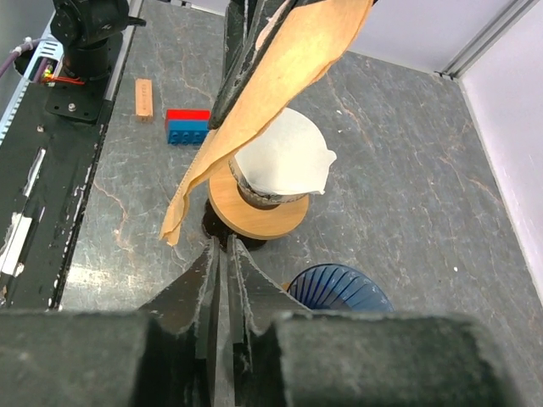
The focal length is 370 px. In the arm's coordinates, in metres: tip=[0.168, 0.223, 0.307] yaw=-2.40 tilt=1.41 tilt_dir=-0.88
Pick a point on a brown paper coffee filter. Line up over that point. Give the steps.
Brown paper coffee filter: pixel (320, 29)
Going straight down, the gripper lands at: (153, 350)
Error right in the picture: about 0.015 m
Error up in the picture: about 0.051 m
Picture right, in the arm's axes = (cos(yaw), sin(yaw)) = (cos(-2.40), sin(-2.40)) = (-0.737, -0.675)
Picture up, in the arm's axes = (-sin(yaw), cos(yaw)) = (0.675, -0.737)
Move = error right * picture right + error up * picture up = 0.015 * (-0.737, -0.675) + 0.051 * (0.675, -0.737) = (0.023, -0.048) m
Target = tip + move = (0.168, 0.223) + (0.023, -0.048) = (0.191, 0.175) m
Length of the move = sqrt(0.023^2 + (-0.048)^2) = 0.053 m
Already lined up (within 0.02 m)? 0.053 >= 0.02, so no
